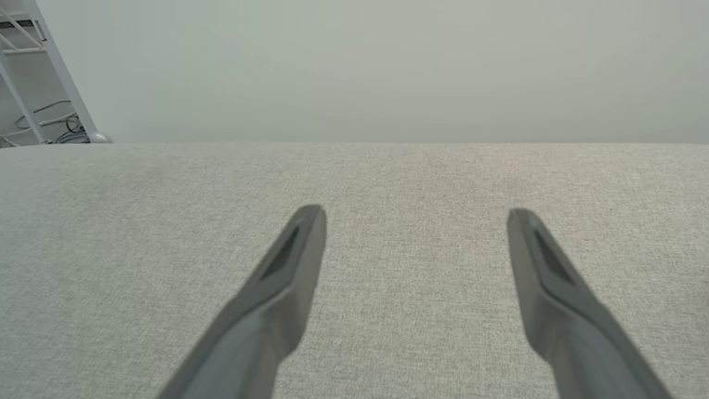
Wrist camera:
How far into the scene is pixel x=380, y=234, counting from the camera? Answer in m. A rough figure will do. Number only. 0.36
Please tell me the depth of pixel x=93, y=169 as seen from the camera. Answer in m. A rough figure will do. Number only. 0.52
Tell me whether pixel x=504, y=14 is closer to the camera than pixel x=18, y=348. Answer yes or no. no
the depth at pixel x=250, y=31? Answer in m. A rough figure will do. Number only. 0.70
